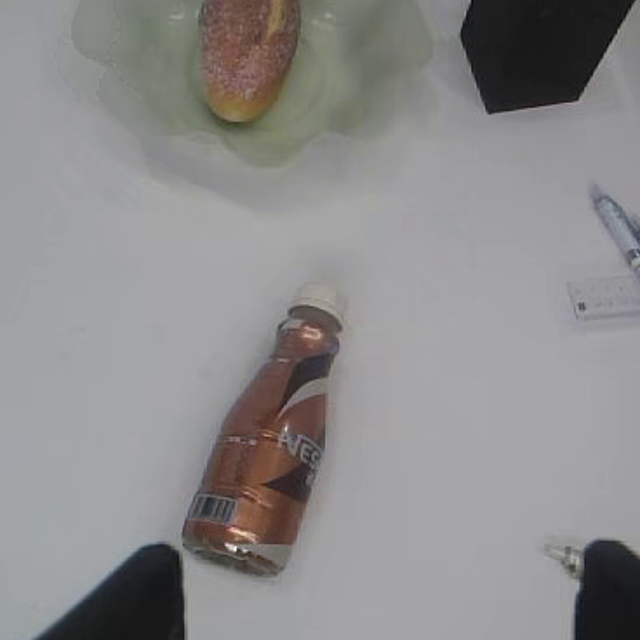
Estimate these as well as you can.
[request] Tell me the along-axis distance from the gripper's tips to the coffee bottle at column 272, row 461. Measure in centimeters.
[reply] Estimated 29.2 cm.
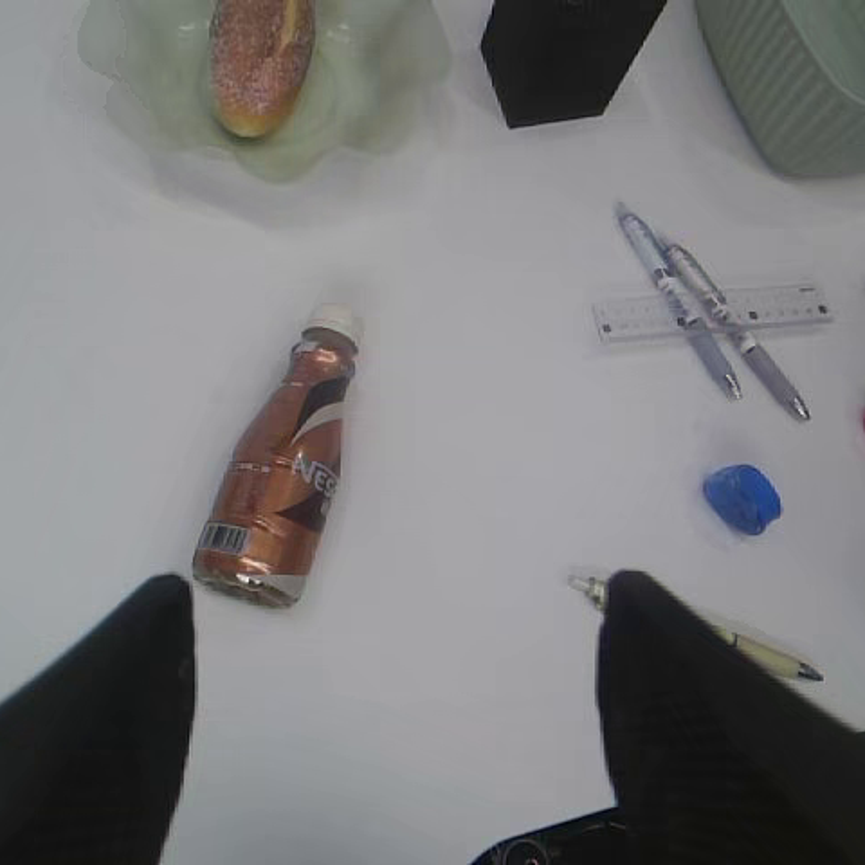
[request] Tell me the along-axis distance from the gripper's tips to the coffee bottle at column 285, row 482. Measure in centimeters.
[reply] Estimated 29.4 cm.
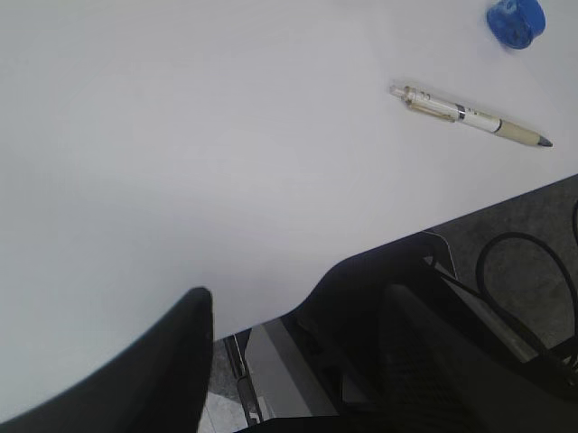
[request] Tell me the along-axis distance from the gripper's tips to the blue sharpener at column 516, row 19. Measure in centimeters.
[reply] Estimated 27.1 cm.
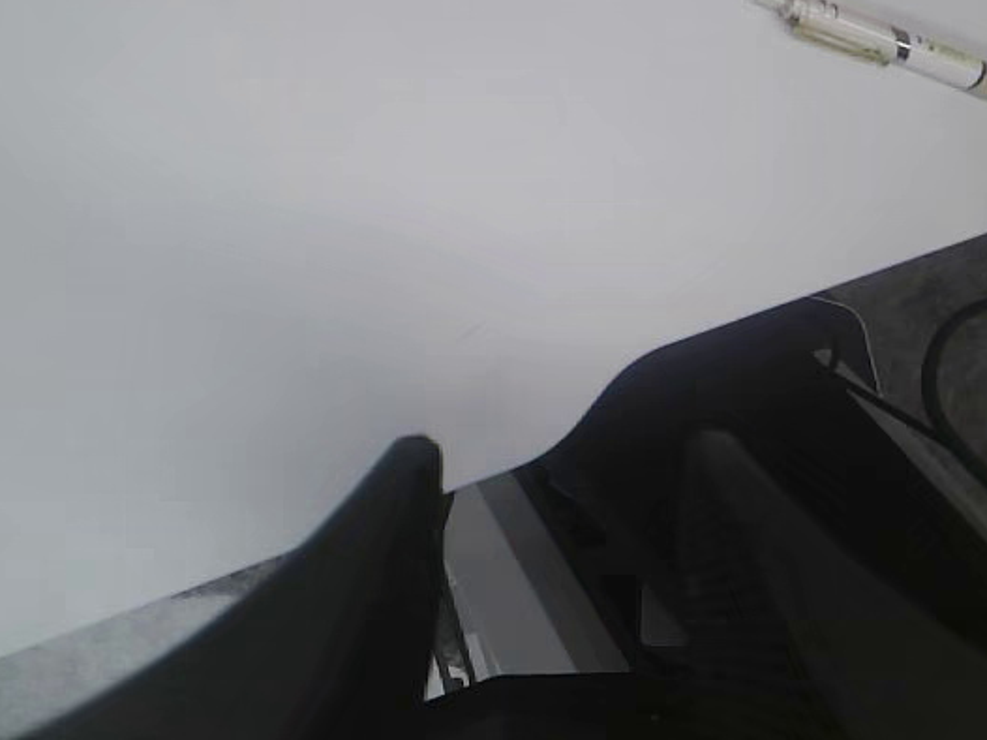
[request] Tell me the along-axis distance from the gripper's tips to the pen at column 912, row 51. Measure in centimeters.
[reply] Estimated 25.7 cm.
